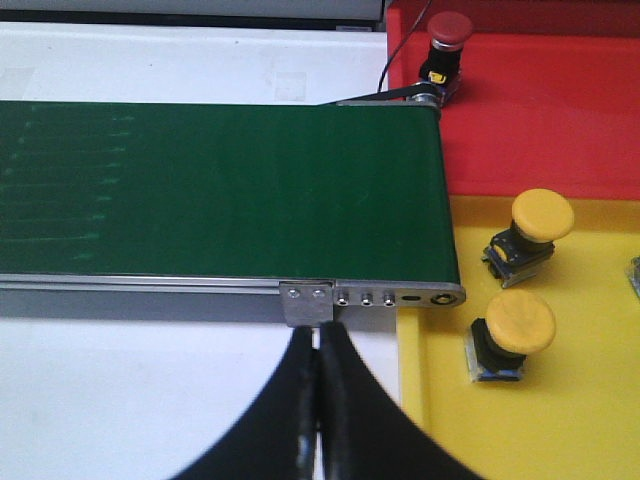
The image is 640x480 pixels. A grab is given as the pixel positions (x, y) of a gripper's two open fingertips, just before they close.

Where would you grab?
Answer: [[465, 305], [550, 373]]

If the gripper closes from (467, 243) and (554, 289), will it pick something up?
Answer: No

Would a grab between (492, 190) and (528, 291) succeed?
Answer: Yes

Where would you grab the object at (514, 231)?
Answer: [[487, 215], [571, 260]]

